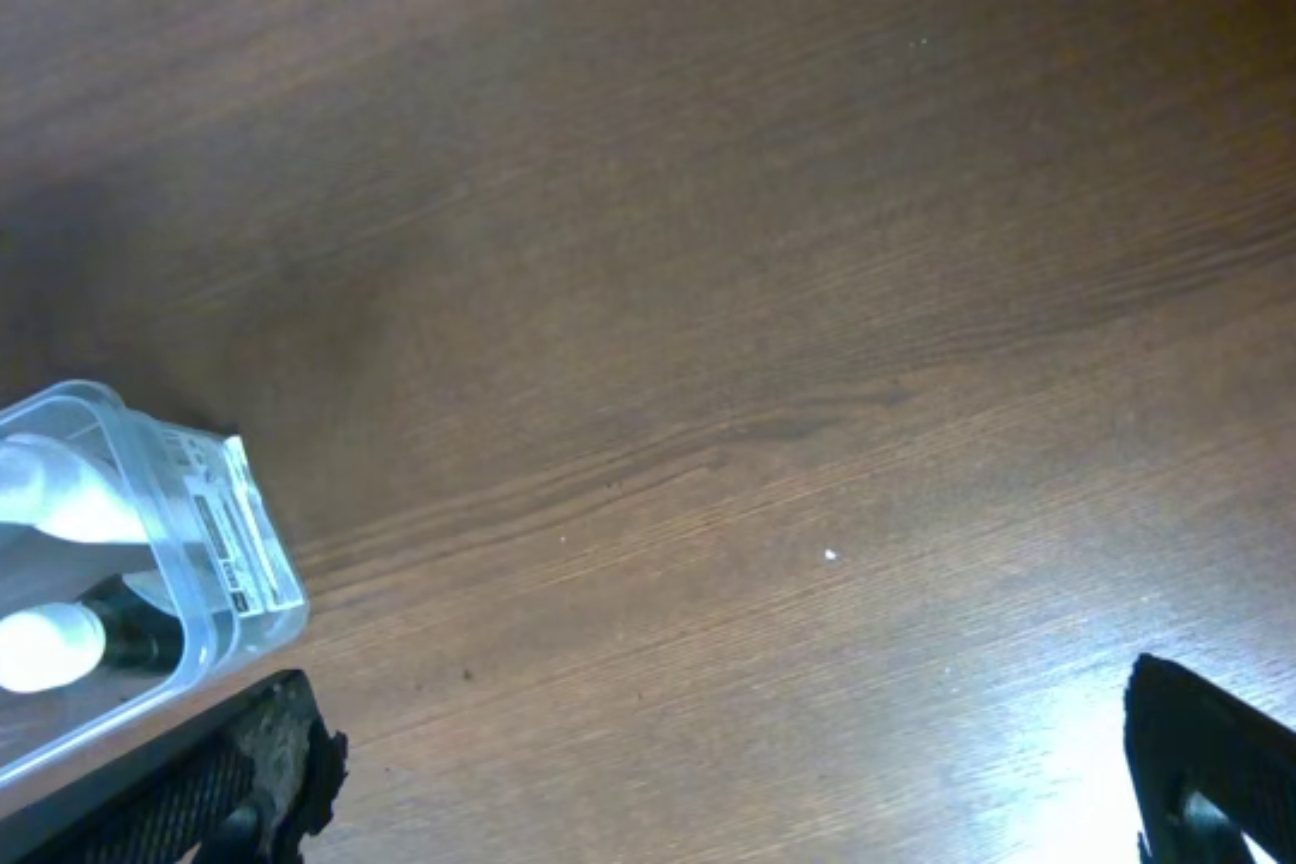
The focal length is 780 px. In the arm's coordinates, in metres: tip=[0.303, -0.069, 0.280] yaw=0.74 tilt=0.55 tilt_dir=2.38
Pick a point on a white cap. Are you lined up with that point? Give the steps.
White cap: pixel (44, 646)
Spot straight below the gripper: (720, 573)
Offset right in the picture: about -0.245 m
Offset up in the picture: about -0.022 m
Picture right, in the arm's axes = (cos(yaw), sin(yaw)) = (cos(0.74), sin(0.74)) = (0.738, 0.674)
Picture up, in the arm's axes = (-sin(yaw), cos(yaw)) = (-0.674, 0.738)
Move = offset right * picture right + offset up * picture up = -0.245 * (0.738, 0.674) + (-0.022) * (-0.674, 0.738) = (-0.166, -0.181) m
Goal = tip + move = (0.303, -0.069) + (-0.166, -0.181) = (0.137, -0.250) m
Distance to move = sqrt((-0.166)^2 + (-0.181)^2) = 0.246 m
Lined up (within 0.02 m)? 0.246 >= 0.02, so no
